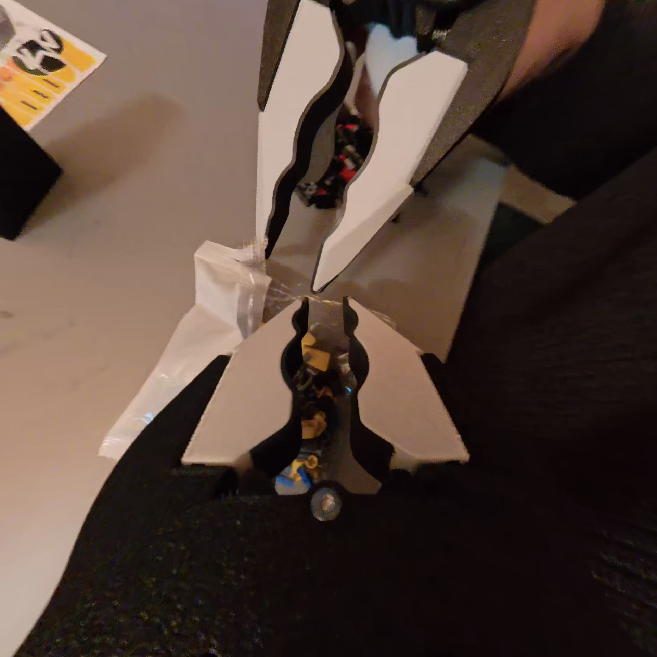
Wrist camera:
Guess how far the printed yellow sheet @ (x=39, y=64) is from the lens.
0.191 m
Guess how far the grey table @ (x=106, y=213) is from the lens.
0.182 m
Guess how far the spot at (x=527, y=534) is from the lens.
0.051 m
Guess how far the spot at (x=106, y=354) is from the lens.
0.166 m
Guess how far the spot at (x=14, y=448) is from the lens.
0.148 m
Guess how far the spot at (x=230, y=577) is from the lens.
0.043 m
